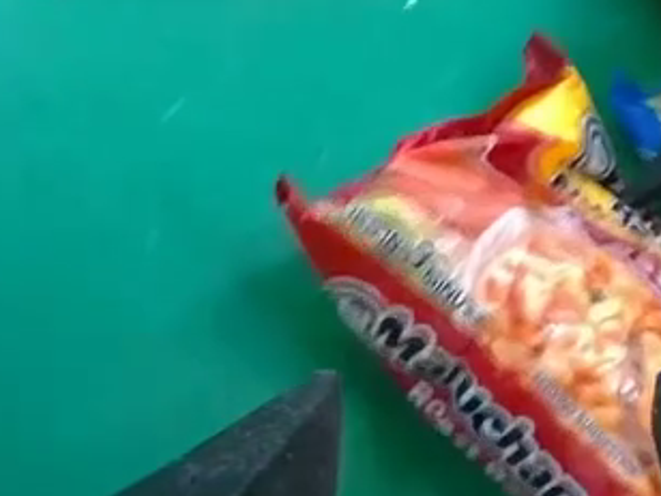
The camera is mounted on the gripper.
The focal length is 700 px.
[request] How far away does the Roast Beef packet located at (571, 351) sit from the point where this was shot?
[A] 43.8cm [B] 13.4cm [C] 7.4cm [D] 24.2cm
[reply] [B] 13.4cm
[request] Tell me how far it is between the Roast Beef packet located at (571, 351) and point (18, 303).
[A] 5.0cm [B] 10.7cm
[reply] [B] 10.7cm
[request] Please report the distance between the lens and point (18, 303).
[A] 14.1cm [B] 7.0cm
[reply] [A] 14.1cm
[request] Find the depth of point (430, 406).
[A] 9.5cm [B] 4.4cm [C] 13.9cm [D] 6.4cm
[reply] [C] 13.9cm
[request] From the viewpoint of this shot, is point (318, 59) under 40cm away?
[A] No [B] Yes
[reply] [B] Yes
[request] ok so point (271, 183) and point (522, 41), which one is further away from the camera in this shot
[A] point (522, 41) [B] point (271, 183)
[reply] [A] point (522, 41)
